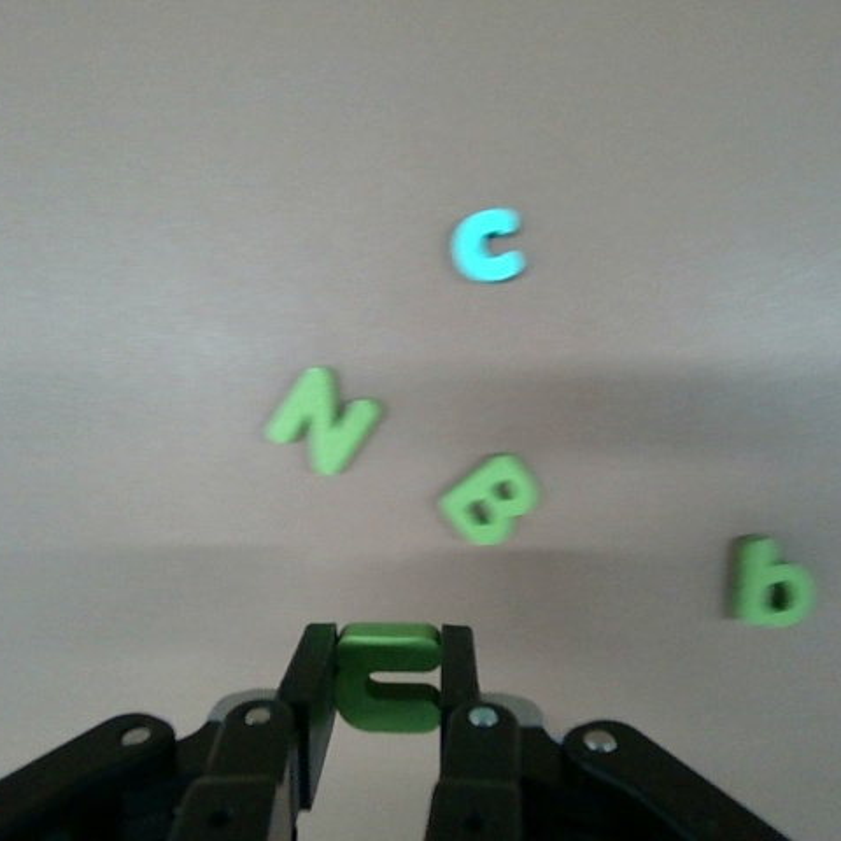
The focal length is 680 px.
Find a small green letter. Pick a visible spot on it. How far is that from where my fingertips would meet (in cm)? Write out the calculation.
Where the fingertips would meet: at (386, 684), depth ≈ 16.4 cm
Small green letter: at (484, 507), depth ≈ 24.8 cm
Ahead = object depth − fingertip depth = 24.8 − 16.4 = 8.4 cm
Right of the fingertips ≈ 3.0 cm
Down from the fingertips ≈ -3.3 cm
Total distance = √(ahead² + right² + down²) = √(8.4² + 3.0² + (-3.3)²) = 9.5 cm
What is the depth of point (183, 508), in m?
0.252
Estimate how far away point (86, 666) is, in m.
0.258
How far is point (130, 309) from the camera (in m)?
0.245
